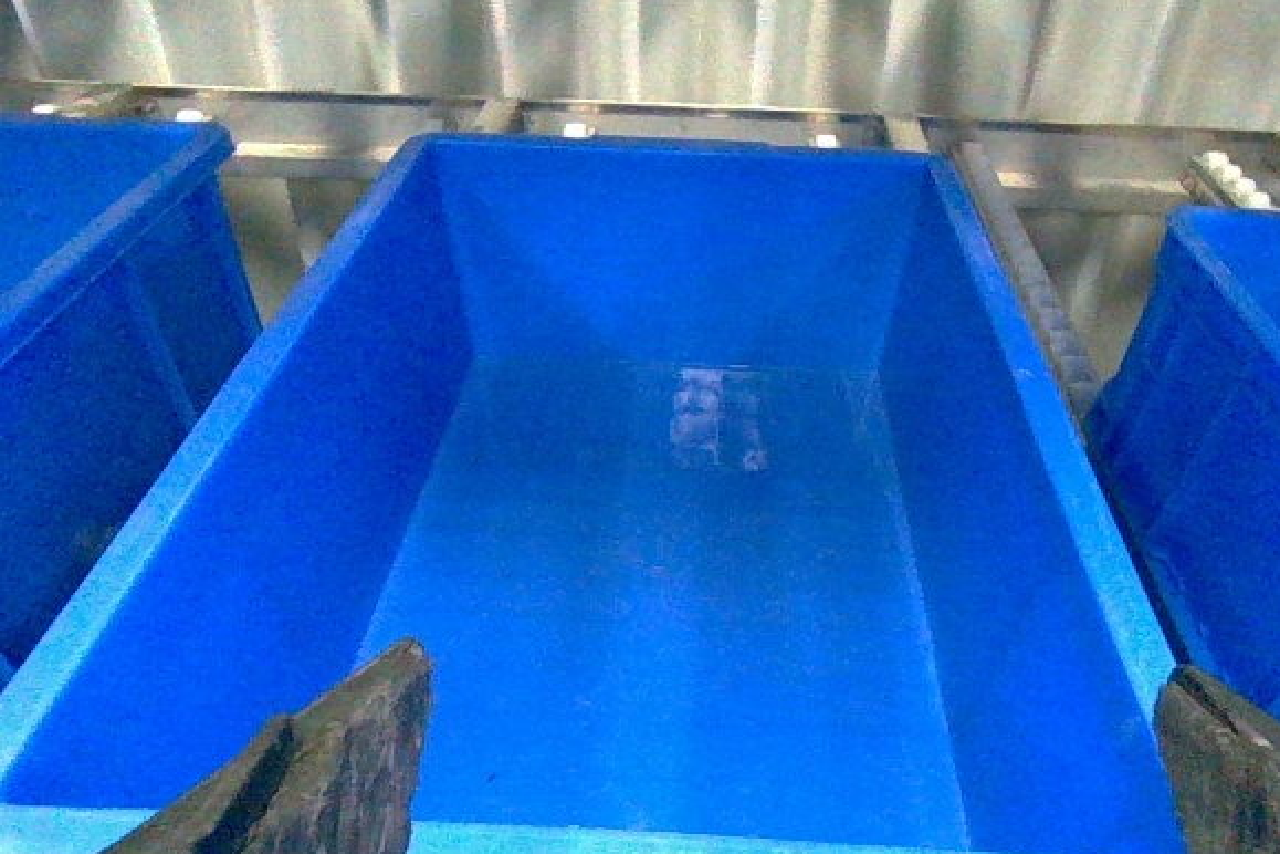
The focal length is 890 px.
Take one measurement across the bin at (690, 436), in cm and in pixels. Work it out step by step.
Physical size: about 35.2 cm
Opposite edges: (101, 565), (1133, 571)
Apparent size = sqrt((1133 - 101)^2 + (571 - 565)^2) = 1032 px
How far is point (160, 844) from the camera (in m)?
0.069
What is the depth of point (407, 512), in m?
0.555
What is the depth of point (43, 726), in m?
0.251
